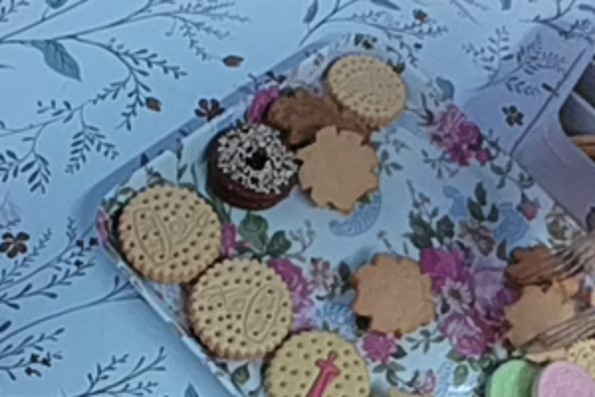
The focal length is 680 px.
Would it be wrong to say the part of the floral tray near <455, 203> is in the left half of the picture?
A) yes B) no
A)
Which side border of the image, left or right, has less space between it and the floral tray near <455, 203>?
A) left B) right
B)
